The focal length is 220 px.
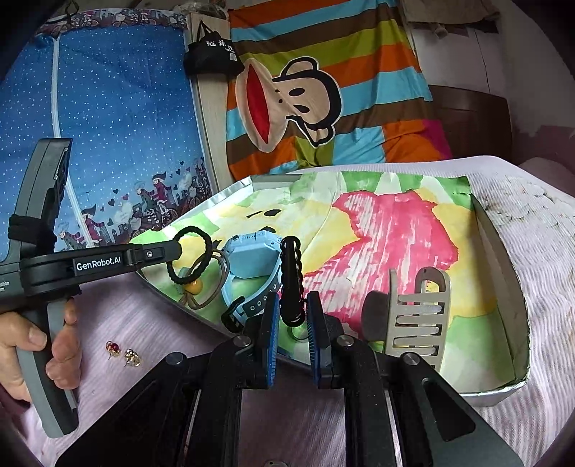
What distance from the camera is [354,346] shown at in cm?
7.0

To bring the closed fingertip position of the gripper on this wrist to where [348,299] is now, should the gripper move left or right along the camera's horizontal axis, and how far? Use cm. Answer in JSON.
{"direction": "right", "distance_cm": 4.3}

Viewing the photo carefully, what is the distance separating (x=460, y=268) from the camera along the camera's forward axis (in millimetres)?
149

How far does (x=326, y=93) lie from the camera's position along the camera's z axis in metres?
1.130

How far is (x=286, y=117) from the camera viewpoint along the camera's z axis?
1133 mm

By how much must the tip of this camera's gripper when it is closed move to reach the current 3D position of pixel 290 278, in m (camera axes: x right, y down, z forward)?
(0.000, -0.017, -0.013)

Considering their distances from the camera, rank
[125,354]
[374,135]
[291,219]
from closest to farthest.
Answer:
1. [125,354]
2. [291,219]
3. [374,135]

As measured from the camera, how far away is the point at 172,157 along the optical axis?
2.875 feet

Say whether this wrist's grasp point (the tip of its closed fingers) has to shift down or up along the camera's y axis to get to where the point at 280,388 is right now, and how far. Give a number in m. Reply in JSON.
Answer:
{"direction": "down", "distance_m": 0.044}

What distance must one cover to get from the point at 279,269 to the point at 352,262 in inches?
2.72

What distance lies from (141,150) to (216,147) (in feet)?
1.809

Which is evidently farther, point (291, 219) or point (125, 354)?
point (291, 219)

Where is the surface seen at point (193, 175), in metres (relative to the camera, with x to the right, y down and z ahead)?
(-0.487, -0.342, 1.015)

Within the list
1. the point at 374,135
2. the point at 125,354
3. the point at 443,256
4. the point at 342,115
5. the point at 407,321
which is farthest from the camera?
the point at 342,115

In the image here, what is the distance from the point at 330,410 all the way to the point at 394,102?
1364 mm

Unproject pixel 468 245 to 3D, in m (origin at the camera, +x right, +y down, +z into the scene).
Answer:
(0.176, 0.004, 0.164)

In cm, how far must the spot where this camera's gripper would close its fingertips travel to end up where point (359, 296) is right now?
5.7

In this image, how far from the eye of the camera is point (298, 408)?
3.56 inches

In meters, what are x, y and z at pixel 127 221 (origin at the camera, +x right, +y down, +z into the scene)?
(-0.641, -0.082, 0.707)

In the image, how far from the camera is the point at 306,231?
0.810 feet

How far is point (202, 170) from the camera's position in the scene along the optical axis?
1.114m

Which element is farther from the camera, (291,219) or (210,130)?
(210,130)

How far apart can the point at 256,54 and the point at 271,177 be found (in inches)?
54.66

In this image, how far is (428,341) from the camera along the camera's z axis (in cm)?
7.4

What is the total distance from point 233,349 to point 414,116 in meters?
1.353

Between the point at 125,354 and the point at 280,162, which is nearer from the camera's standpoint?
the point at 125,354

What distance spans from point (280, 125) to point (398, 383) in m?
1.290
